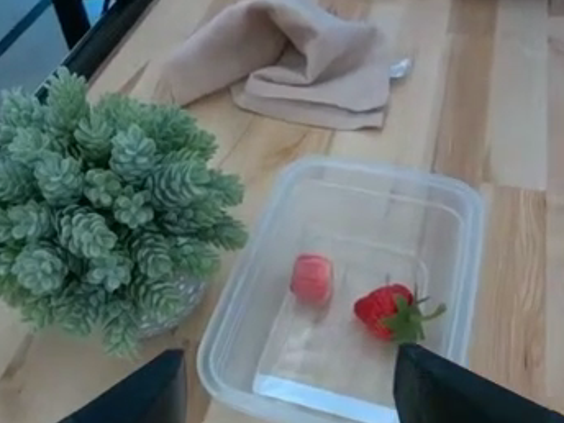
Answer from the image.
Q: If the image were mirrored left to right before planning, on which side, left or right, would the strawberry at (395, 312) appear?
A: left
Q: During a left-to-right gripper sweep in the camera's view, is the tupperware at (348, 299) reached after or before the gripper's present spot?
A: after
